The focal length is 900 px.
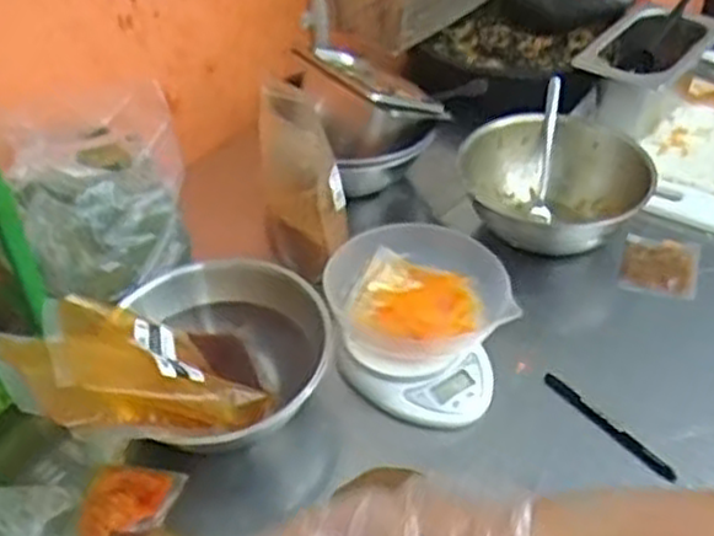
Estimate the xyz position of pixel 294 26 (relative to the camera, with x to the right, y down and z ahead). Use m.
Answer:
(-0.080, -0.308, 1.145)

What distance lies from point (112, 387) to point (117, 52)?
43.0 cm

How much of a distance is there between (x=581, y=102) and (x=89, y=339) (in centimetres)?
63.7

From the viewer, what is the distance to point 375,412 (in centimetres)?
77.2

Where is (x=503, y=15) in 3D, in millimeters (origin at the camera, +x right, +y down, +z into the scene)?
(185, -320, 1141)

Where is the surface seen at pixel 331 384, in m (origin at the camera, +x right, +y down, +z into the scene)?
(-0.022, 0.101, 0.780)

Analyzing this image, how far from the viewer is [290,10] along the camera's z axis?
44.58 inches

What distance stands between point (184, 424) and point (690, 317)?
1.581 ft

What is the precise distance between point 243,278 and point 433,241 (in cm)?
17.9

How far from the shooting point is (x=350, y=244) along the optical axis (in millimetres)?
834

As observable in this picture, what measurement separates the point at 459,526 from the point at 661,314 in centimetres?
56.2

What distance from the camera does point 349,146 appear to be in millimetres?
969

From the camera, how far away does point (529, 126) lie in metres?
0.94

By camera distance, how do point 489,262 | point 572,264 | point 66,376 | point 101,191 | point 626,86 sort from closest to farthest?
point 66,376
point 101,191
point 489,262
point 572,264
point 626,86

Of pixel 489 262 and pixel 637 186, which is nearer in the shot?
pixel 489 262

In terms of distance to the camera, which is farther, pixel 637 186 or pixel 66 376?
pixel 637 186

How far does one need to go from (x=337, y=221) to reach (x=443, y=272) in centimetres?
10.7

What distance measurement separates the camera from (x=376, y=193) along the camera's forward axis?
966 mm

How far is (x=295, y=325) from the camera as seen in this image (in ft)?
2.62

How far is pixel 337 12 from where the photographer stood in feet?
3.74

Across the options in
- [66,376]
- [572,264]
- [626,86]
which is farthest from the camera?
[626,86]

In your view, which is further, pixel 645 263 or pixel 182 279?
pixel 645 263

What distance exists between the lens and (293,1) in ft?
3.70
